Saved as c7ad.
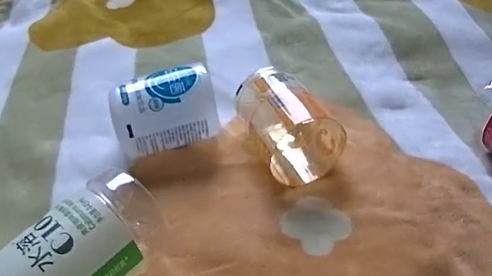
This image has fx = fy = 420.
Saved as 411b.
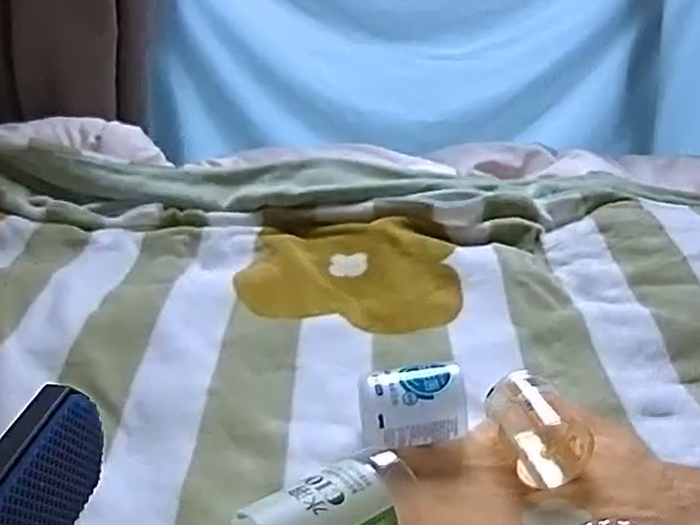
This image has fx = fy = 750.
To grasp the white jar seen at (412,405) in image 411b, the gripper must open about 3.1in.
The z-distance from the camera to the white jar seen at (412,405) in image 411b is 20.7in.
